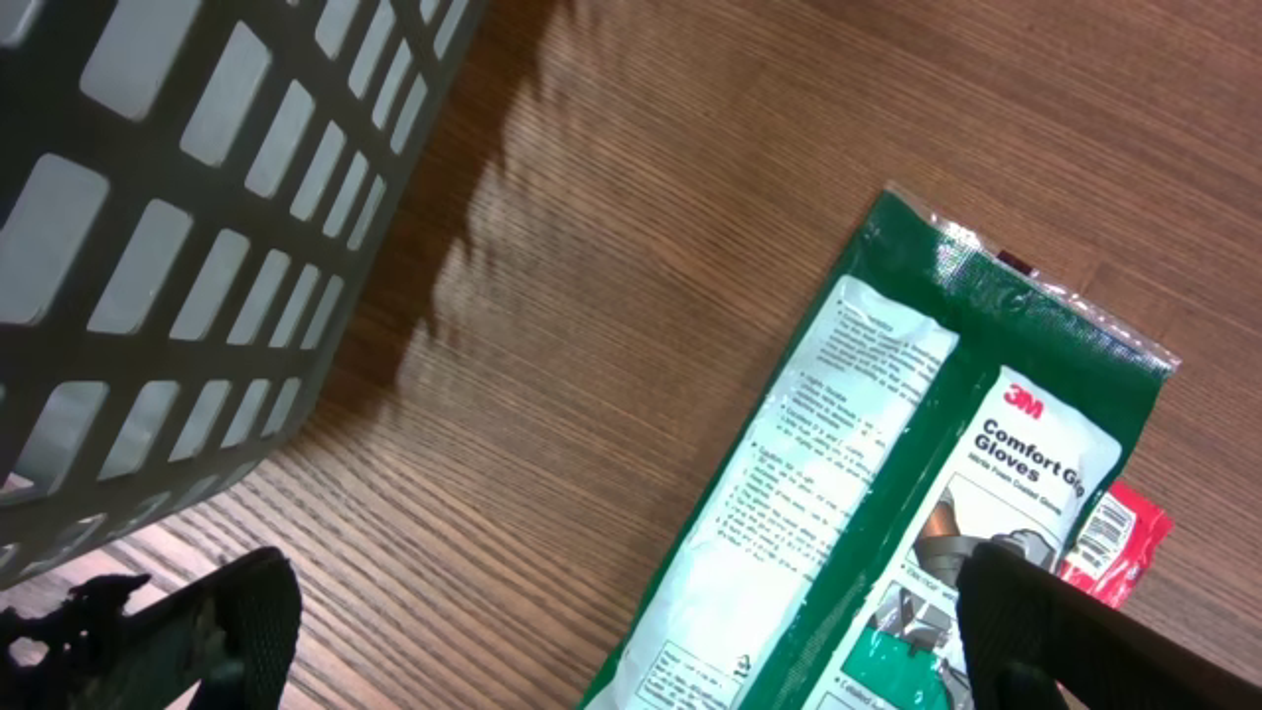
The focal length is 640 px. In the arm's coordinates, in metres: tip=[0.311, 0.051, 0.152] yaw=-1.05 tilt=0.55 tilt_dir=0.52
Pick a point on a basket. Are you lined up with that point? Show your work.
Basket: at (198, 235)
Going straight down, the gripper lands at: (629, 476)
Gap right in the image: about -0.091 m
Gap up in the image: about 0.062 m
Image right, in the arm's axes = (cos(yaw), sin(yaw)) = (cos(-1.05), sin(-1.05)) = (0.498, -0.867)
Image up, in the arm's axes = (-sin(yaw), cos(yaw)) = (0.867, 0.498)
Move = gap right * image right + gap up * image up = -0.091 * (0.498, -0.867) + 0.062 * (0.867, 0.498) = (0.008, 0.110) m
Goal = tip + move = (0.311, 0.051) + (0.008, 0.110) = (0.319, 0.161) m
Length of the move = sqrt(0.008^2 + 0.110^2) = 0.110 m
Lined up (within 0.02 m)? 0.110 >= 0.02, so no
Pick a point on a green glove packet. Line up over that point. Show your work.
Green glove packet: at (890, 533)
Going straight down, the gripper lands at: (629, 476)
Gap right in the image: about 0.099 m
Gap up in the image: about -0.019 m
Image right, in the arm's axes = (cos(yaw), sin(yaw)) = (cos(-1.05), sin(-1.05)) = (0.498, -0.867)
Image up, in the arm's axes = (-sin(yaw), cos(yaw)) = (0.867, 0.498)
Move = gap right * image right + gap up * image up = 0.099 * (0.498, -0.867) + (-0.019) * (0.867, 0.498) = (0.033, -0.095) m
Goal = tip + move = (0.311, 0.051) + (0.033, -0.095) = (0.344, -0.044) m
Length of the move = sqrt(0.033^2 + (-0.095)^2) = 0.101 m
Lined up before the move (within 0.02 m)? 0.101 >= 0.02, so no
